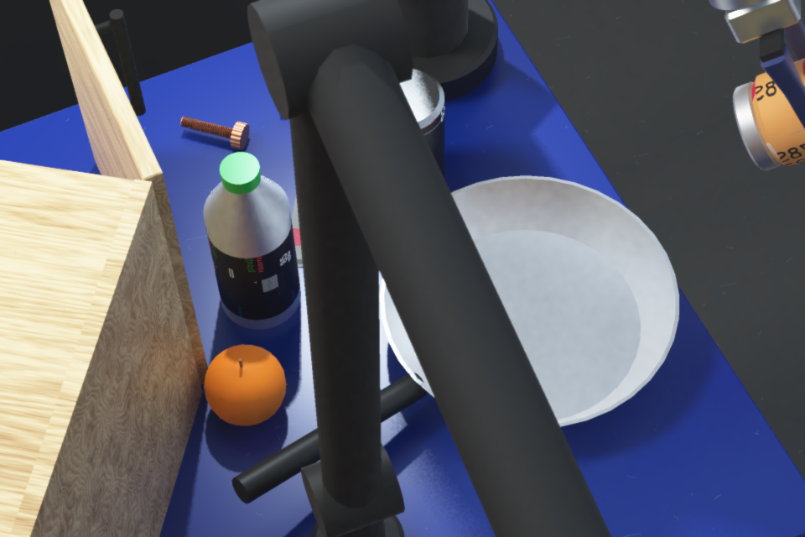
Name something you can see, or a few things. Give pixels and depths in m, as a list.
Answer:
- bottle (252,245): 1.325 m

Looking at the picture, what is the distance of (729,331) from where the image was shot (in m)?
2.472

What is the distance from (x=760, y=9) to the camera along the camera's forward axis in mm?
1216

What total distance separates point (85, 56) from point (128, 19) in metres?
0.598

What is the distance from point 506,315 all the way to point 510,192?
2.522 feet

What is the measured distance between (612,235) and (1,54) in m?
0.703

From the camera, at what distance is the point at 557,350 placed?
55.36 inches

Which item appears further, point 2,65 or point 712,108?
point 712,108

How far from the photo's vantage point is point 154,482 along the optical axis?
4.226 feet

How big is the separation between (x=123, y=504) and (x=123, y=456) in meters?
0.040

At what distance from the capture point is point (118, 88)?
1.203 meters

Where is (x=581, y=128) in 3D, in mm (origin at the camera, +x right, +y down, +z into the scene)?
(278, -217, 2679)

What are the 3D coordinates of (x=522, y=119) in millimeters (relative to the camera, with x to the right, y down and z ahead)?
(107, -133, 1543)

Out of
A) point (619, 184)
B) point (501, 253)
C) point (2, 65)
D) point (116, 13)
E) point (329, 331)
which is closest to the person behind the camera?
point (329, 331)

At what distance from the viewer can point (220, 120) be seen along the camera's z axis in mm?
1550

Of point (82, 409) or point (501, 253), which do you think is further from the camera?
point (501, 253)

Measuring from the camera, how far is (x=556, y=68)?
2747 millimetres

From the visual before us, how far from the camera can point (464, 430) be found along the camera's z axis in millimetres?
669
